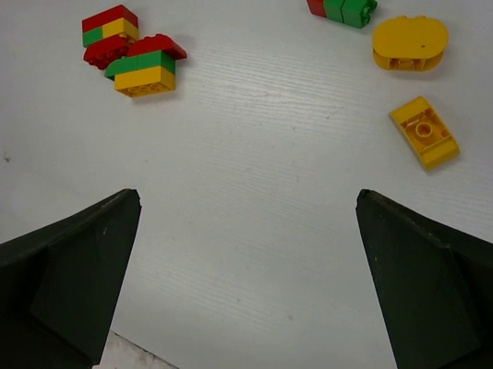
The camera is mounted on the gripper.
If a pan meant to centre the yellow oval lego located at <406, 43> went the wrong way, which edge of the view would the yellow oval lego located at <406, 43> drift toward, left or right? right
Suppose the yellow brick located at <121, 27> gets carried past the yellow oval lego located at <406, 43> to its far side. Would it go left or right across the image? right
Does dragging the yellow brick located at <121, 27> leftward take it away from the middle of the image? yes
